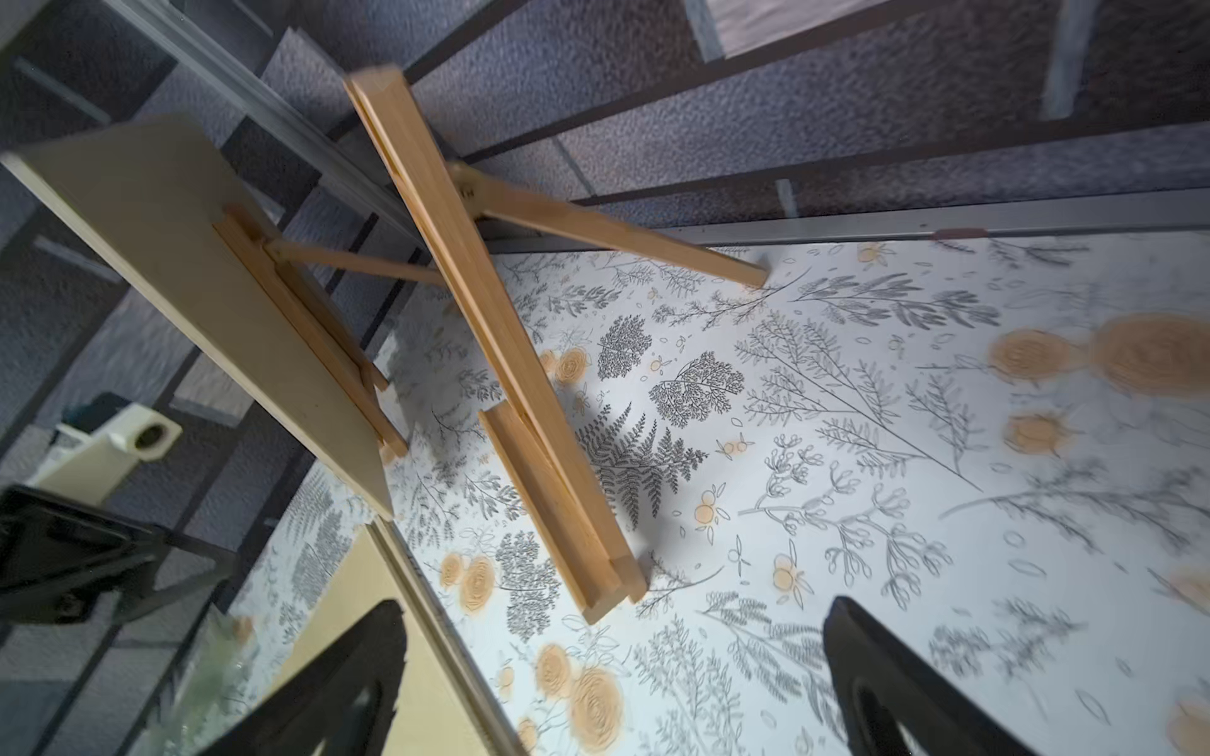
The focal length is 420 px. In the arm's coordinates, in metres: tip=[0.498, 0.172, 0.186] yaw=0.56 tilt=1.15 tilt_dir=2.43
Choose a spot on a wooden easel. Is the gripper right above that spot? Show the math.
Wooden easel: pixel (447, 195)
Spot straight below the gripper: (801, 661)
Gap right in the image ≈ -0.041 m
Gap up in the image ≈ 0.125 m
Image right, in the arm's axes = (cos(yaw), sin(yaw)) = (cos(0.56), sin(0.56)) = (0.847, 0.531)
Image up, in the arm's axes = (-sin(yaw), cos(yaw)) = (-0.531, 0.847)
Move = gap right × image right + gap up × image up = -0.041 × (0.847, 0.531) + 0.125 × (-0.531, 0.847) = (-0.101, 0.084) m
Goal = tip + move = (0.498, 0.172) + (-0.101, 0.084) = (0.397, 0.256) m
Length of the move = √((-0.101)² + 0.084²) = 0.131 m
Lined up (within 0.02 m)? 0.131 ≥ 0.02, so no
